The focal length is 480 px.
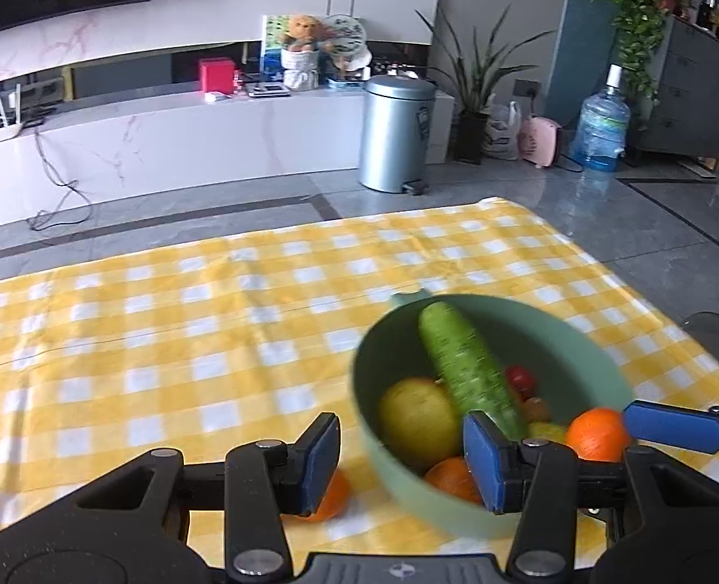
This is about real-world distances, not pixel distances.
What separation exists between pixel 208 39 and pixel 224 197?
0.65 meters

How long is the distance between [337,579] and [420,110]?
1.66 metres

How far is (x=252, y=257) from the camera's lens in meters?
0.54

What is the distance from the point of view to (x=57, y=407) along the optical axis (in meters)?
0.34

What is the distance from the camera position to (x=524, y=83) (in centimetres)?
223.3

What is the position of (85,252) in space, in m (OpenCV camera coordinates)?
(-0.837, -0.125, 1.287)

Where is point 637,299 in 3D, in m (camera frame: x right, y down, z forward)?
(0.348, 0.007, 0.533)

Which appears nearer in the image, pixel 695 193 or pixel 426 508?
pixel 426 508

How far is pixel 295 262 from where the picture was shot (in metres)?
0.54

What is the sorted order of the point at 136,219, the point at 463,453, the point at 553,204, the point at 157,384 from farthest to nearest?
the point at 553,204
the point at 136,219
the point at 157,384
the point at 463,453

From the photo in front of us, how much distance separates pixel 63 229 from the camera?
54.51 inches

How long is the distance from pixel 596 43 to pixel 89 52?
8.141ft

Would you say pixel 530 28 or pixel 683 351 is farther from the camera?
pixel 530 28

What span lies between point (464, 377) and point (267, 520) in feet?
0.76

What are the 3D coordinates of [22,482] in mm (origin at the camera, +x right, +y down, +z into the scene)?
(-259, 139, 276)

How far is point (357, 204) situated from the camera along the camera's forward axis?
1.62 meters

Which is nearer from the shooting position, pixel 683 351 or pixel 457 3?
pixel 683 351

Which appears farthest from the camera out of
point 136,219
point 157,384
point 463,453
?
point 136,219

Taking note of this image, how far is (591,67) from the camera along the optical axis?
2264mm

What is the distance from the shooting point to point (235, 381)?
387 millimetres

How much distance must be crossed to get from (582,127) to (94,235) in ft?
7.56

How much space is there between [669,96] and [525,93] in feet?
3.10

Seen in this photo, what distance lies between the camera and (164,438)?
0.33 m
